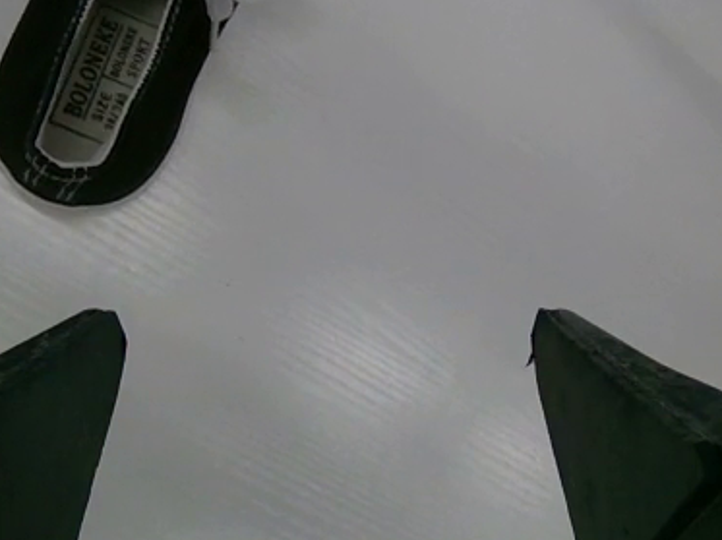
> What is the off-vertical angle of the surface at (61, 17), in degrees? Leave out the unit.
30
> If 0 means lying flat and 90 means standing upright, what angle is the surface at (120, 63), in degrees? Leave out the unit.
6
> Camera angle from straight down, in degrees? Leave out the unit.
20
